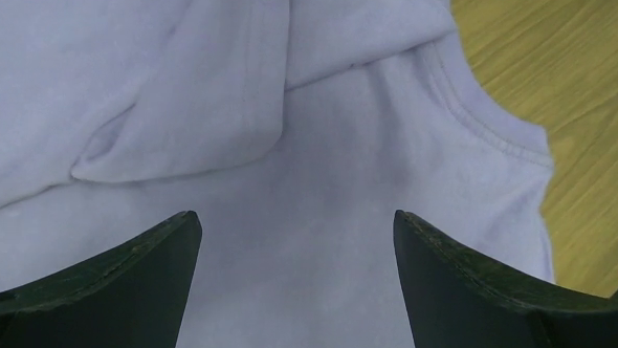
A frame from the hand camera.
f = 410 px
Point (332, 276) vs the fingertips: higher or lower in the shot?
lower
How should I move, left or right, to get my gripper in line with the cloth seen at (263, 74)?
left
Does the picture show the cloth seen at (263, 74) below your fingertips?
no
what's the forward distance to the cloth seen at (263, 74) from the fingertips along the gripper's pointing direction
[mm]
98
